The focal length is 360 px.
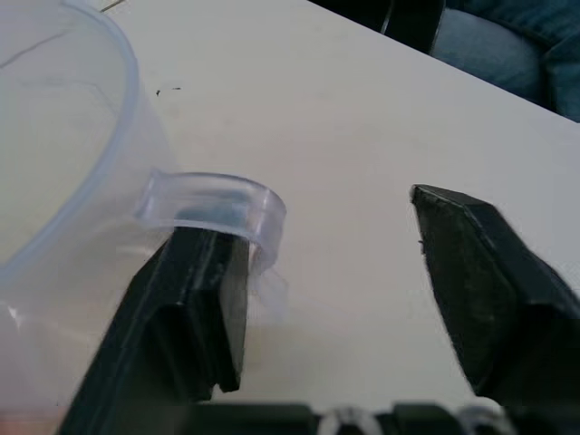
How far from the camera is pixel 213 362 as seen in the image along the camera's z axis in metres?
0.065

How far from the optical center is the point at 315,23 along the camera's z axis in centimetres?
28.1

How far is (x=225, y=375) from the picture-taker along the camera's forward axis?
0.223 ft

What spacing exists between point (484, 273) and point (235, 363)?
0.162ft

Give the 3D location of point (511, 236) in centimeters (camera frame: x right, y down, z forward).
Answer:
(4.1, 0.4, 6.5)

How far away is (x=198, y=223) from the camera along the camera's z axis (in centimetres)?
6.8

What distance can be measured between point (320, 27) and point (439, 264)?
25.1 cm

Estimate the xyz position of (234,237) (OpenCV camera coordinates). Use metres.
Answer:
(-0.011, 0.004, 0.068)

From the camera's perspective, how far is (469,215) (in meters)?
0.071

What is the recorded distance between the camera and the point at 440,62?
25.1 centimetres

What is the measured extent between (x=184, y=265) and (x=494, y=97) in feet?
0.808

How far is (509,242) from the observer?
0.064 meters

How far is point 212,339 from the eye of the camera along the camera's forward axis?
6.2cm

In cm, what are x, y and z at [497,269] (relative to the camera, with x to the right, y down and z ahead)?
(3.6, 1.0, 6.1)

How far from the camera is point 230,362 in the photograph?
6.6 cm

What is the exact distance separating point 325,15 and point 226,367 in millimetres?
293

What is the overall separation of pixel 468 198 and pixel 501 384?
1.47 inches
